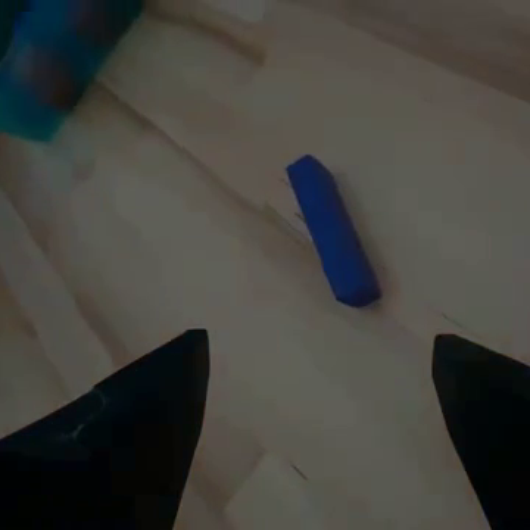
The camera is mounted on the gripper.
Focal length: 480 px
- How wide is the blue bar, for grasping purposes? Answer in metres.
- 0.020 m
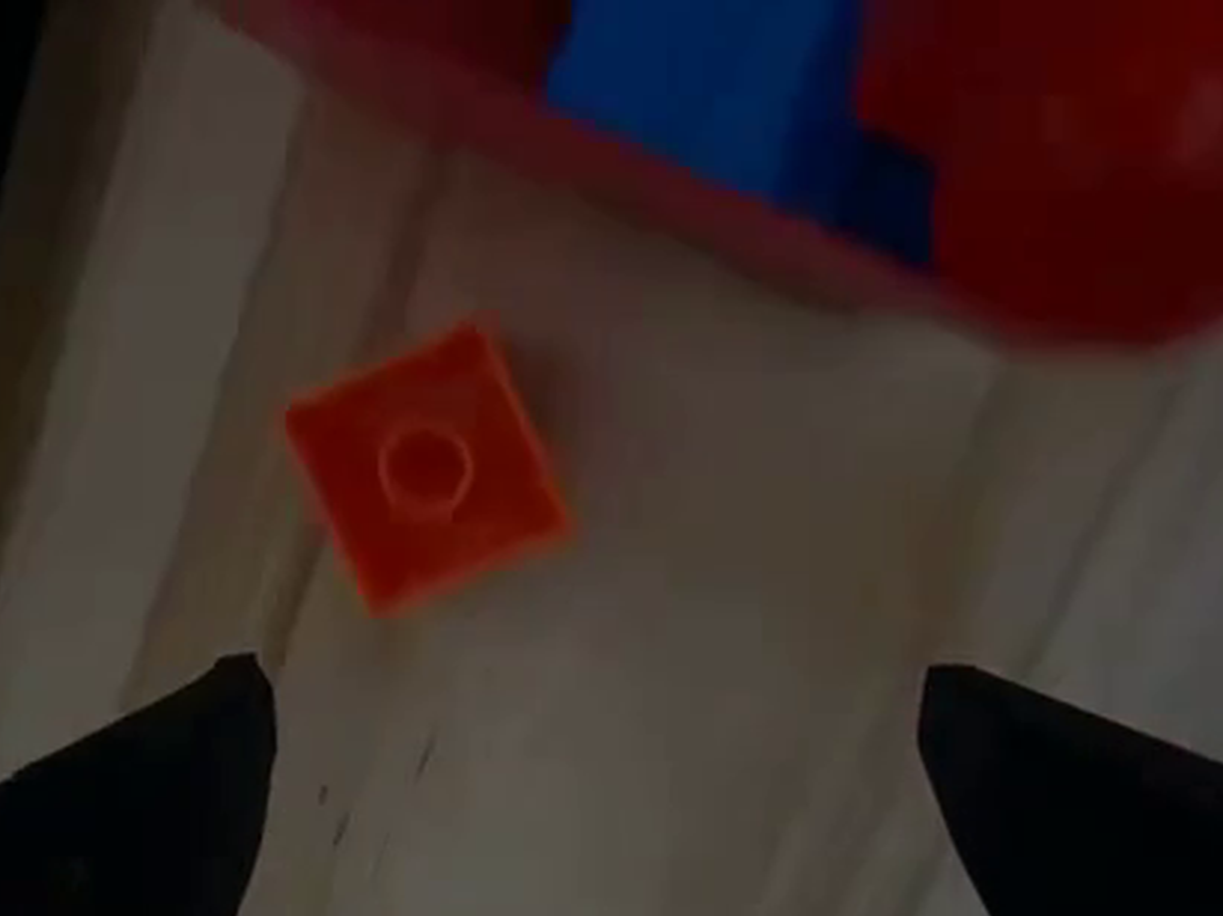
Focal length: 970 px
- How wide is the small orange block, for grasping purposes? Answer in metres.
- 0.032 m
